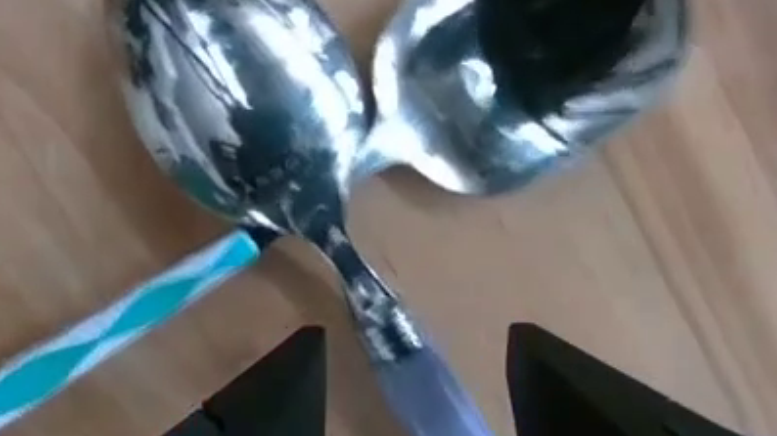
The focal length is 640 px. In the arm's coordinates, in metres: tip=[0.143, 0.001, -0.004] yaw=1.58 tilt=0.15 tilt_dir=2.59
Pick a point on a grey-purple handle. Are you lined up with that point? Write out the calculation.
Grey-purple handle: pixel (439, 419)
Spot straight below the gripper: (419, 342)
Offset right in the picture ≈ 0.004 m
Offset up in the picture ≈ -0.016 m
Picture right, in the arm's axes = (cos(yaw), sin(yaw)) = (cos(1.58), sin(1.58)) = (-0.009, 1.000)
Picture up, in the arm's axes = (-sin(yaw), cos(yaw)) = (-1.000, -0.009)
Move = offset right × picture right + offset up × picture up = 0.004 × (-0.009, 1.000) + (-0.016) × (-1.000, -0.009) = (0.016, 0.004) m
New position = tip + move = (0.143, 0.001) + (0.016, 0.004) = (0.159, 0.005) m
Length of the move = √(0.016² + 0.004²) = 0.016 m
Lined up (within 0.02 m)? 0.016 < 0.02, so yes
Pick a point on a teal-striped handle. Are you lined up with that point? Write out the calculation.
Teal-striped handle: pixel (18, 378)
Spot straight below the gripper: (419, 342)
Offset right in the picture ≈ -0.068 m
Offset up in the picture ≈ -0.003 m
Picture right, in the arm's axes = (cos(yaw), sin(yaw)) = (cos(1.58), sin(1.58)) = (-0.009, 1.000)
Picture up, in the arm's axes = (-sin(yaw), cos(yaw)) = (-1.000, -0.009)
Move = offset right × picture right + offset up × picture up = -0.068 × (-0.009, 1.000) + (-0.003) × (-1.000, -0.009) = (0.004, -0.068) m
New position = tip + move = (0.143, 0.001) + (0.004, -0.068) = (0.147, -0.067) m
Length of the move = √(0.004² + (-0.068)²) = 0.068 m
Lined up (within 0.02 m)? 0.068 ≥ 0.02, so no
